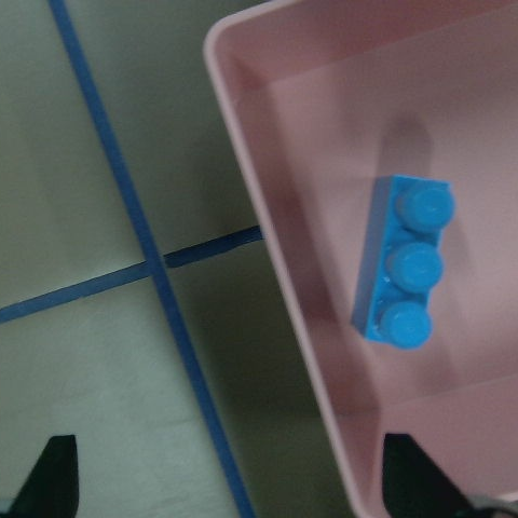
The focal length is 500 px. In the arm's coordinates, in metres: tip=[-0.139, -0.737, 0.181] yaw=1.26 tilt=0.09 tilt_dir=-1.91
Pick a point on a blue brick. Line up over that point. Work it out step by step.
Blue brick: at (410, 213)
Going straight down, the gripper lands at: (235, 318)
Error right in the image ≈ 0.099 m
Error up in the image ≈ 0.071 m
Image right, in the arm's axes = (cos(yaw), sin(yaw)) = (cos(1.26), sin(1.26)) = (0.306, 0.952)
Image up, in the arm's axes = (-sin(yaw), cos(yaw)) = (-0.952, 0.306)
Move = error right × image right + error up × image up = 0.099 × (0.306, 0.952) + 0.071 × (-0.952, 0.306) = (-0.037, 0.116) m
New position = tip + move = (-0.139, -0.737) + (-0.037, 0.116) = (-0.176, -0.621) m
Length of the move = √((-0.037)² + 0.116²) = 0.122 m
Lined up before moving (within 0.02 m)? 0.122 ≥ 0.02, so no
